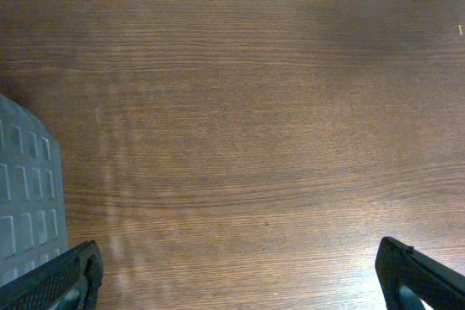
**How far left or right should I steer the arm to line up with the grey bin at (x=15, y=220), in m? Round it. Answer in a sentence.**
The left-right offset of the grey bin with respect to the end effector is 0.17 m left.

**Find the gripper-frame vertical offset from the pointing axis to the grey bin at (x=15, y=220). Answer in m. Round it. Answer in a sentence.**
In the gripper's own frame, the vertical correction needed to align with the grey bin at (x=15, y=220) is 0.07 m down.

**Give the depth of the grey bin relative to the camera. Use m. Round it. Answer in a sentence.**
The distance between the camera and the grey bin comes out to 0.21 m.

